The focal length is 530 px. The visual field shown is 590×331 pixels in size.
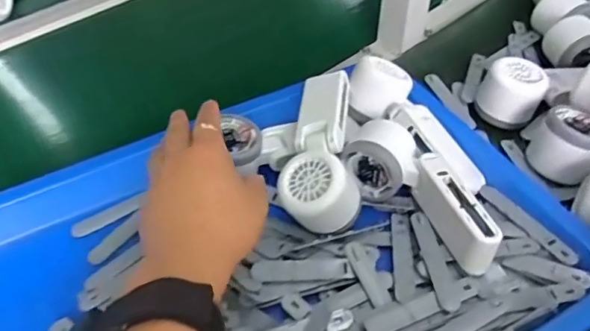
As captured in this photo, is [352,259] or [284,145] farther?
[284,145]

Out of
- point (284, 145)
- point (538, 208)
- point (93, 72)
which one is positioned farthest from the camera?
point (93, 72)

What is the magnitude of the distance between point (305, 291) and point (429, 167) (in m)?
0.14

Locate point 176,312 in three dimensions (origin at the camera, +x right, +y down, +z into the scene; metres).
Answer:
(-0.055, 0.068, 0.246)

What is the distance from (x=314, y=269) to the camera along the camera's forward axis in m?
0.42

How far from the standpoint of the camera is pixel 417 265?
0.42 m

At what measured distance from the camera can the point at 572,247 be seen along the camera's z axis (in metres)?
0.42

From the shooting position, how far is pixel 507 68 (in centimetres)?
52.7

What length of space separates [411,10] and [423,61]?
0.203ft

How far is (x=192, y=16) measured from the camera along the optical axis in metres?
1.77

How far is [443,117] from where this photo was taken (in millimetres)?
512

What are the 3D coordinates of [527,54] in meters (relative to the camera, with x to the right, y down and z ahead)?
(0.279, -0.134, 0.634)

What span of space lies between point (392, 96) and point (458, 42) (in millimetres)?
186

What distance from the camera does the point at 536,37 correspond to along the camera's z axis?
65.1cm

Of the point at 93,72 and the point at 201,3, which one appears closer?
the point at 201,3

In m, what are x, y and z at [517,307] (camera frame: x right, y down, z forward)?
(0.160, 0.102, 0.380)

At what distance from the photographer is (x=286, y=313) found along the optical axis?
0.40 m

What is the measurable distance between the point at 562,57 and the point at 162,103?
1549 mm

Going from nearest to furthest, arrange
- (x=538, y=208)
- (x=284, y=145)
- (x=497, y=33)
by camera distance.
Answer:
(x=538, y=208) → (x=284, y=145) → (x=497, y=33)

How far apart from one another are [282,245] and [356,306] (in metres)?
0.08

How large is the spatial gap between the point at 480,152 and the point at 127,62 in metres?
1.58

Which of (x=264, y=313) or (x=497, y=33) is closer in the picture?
(x=264, y=313)

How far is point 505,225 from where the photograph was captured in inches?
17.64
